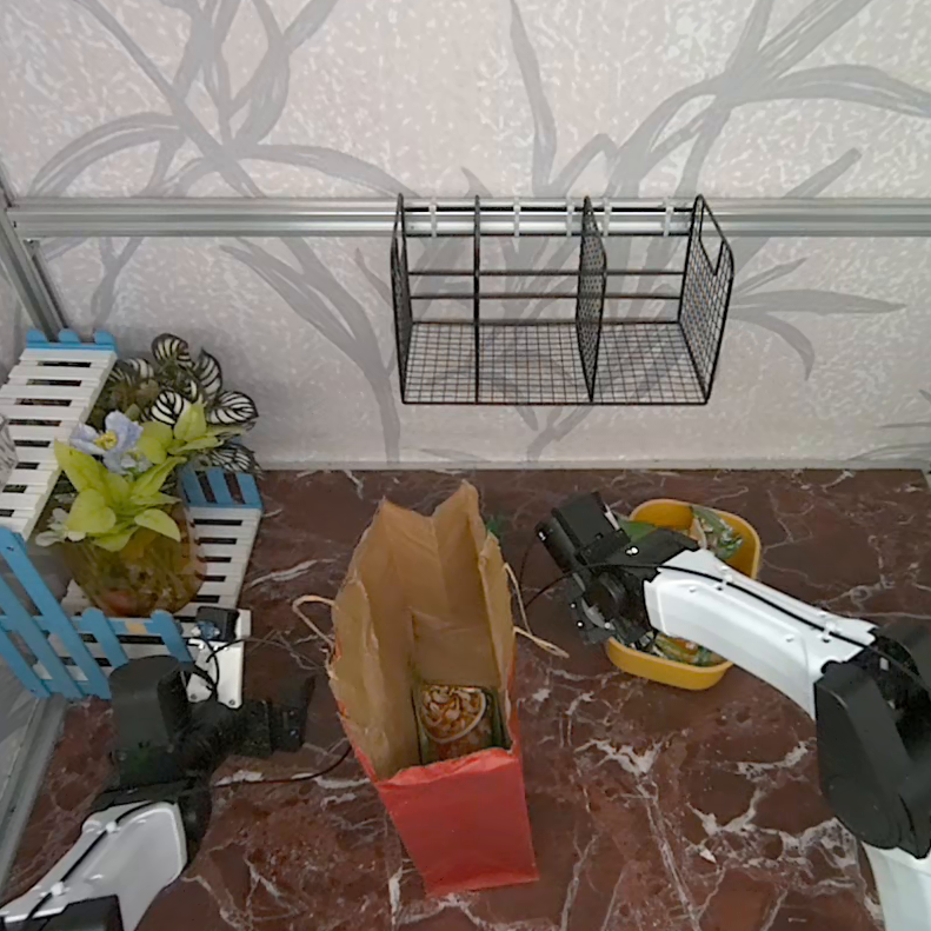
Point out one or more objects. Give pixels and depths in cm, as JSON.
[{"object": "red paper bag", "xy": [429, 639], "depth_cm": 102.0}, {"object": "green soup packet front", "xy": [456, 719], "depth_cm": 95.9}, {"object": "black wire basket", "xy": [493, 303], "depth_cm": 107.8}, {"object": "glass vase with plants", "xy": [164, 405], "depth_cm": 89.9}]
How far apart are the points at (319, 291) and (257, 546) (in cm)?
34.1
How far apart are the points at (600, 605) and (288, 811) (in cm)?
42.0
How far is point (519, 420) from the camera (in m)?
1.22
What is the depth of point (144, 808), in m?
0.63
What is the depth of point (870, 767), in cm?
53.6
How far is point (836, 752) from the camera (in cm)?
55.4
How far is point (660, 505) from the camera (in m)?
1.11
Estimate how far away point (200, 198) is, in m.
0.96
